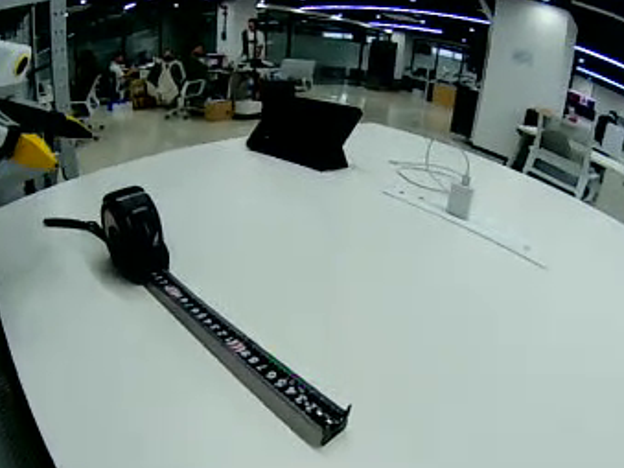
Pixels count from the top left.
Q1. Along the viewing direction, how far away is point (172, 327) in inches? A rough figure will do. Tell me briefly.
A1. Point (172, 327) has a depth from the camera of 12 in.

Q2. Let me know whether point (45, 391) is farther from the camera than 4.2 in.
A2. Yep.

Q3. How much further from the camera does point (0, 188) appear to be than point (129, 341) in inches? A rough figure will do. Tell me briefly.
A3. Subtracting the depth of point (129, 341) from that of point (0, 188) gives 24 in.

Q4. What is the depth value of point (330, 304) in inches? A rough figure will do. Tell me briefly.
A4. The estimated depth of point (330, 304) from the camera is 14 in.

